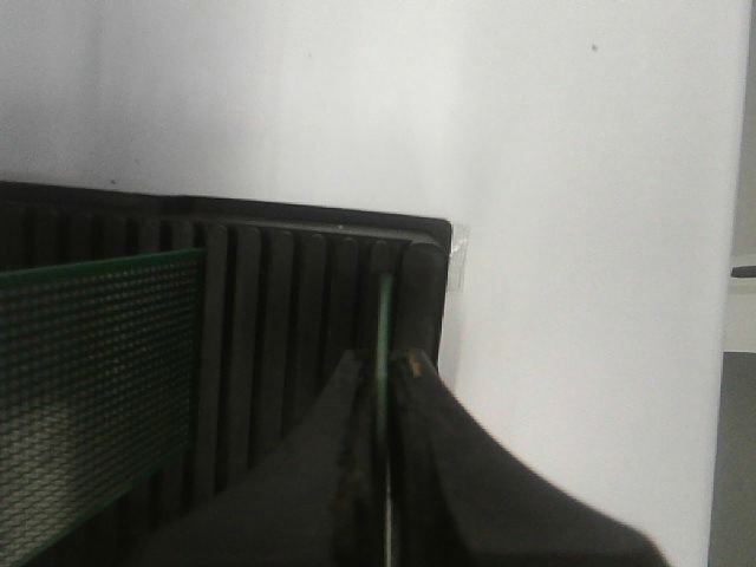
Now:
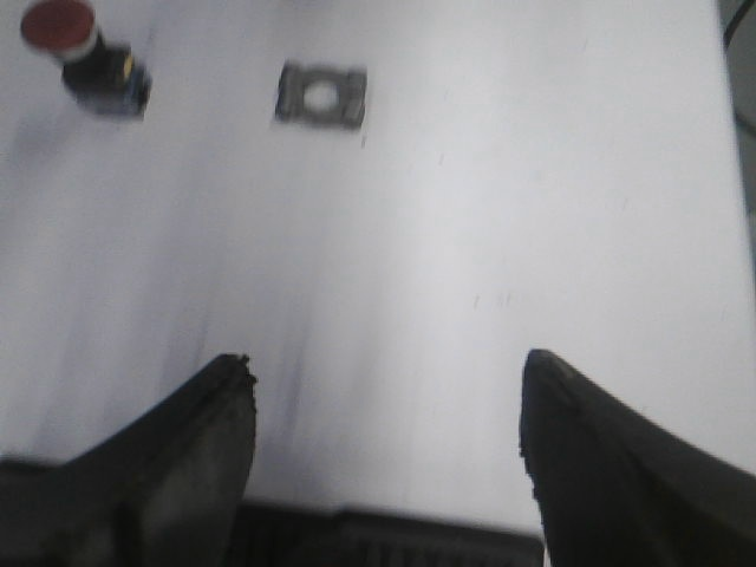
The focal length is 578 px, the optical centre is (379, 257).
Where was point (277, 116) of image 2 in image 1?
out of view
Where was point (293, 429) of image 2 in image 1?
[101, 84]
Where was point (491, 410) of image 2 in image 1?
[395, 60]
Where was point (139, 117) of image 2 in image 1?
out of view
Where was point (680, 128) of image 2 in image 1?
out of view
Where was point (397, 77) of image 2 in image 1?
out of view
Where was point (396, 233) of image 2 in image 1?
out of view
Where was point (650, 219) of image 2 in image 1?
out of view
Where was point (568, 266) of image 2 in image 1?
out of view
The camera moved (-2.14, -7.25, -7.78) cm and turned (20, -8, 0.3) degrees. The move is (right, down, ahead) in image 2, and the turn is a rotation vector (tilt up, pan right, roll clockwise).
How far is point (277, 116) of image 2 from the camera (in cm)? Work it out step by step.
Match in image 1: out of view, so can't triangulate
Depth ≈ 35.7 cm
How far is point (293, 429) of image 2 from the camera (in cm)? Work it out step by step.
Match in image 1: (101, 84)
Lens distortion: small
With the camera's turn undone = (101, 84) rotated by (-20, 8, -0.3) degrees = (203, 296)
Disparity in y = 296 - 429 = -133 px
Pixels from centre = 296 - 257 = 39 px
Depth = (focal length · move down - pixels from centre · move ahead) / disparity = (578 · (-7.25) - 39 · (-7.78)) / (-133) = (-4190.5 - (-303.42)) / (-133) = -3887.08 / (-133) = 29.2 cm
